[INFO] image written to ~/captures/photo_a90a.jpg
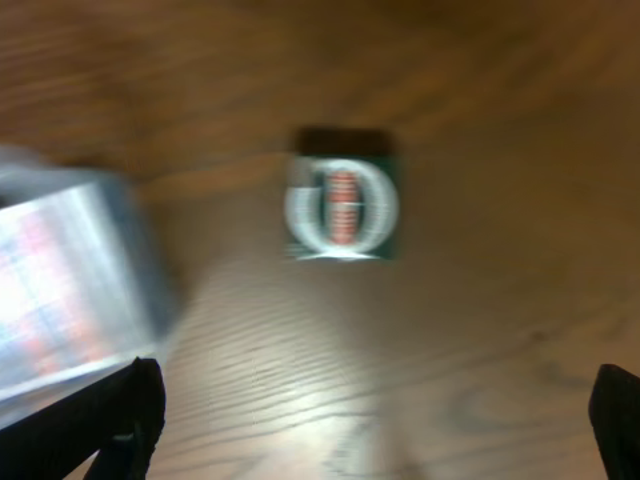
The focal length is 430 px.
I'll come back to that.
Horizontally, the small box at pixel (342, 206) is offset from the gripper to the left.
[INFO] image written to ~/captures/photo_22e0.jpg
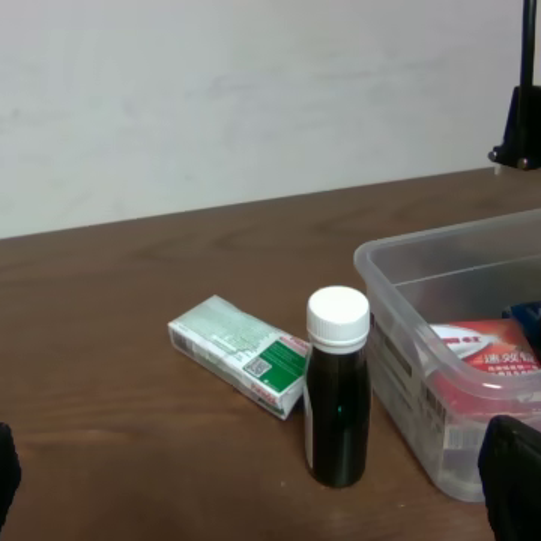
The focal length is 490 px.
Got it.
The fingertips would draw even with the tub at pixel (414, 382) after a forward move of 5.2 in.
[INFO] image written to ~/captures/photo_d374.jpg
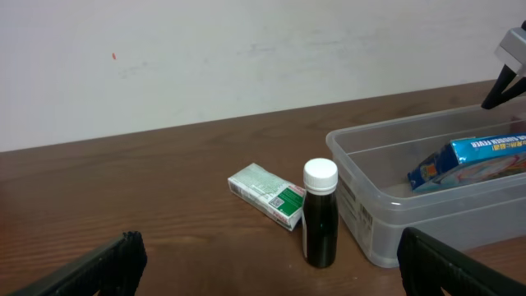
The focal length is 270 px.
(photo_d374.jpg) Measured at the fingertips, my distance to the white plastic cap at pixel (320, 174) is 5.5 in.
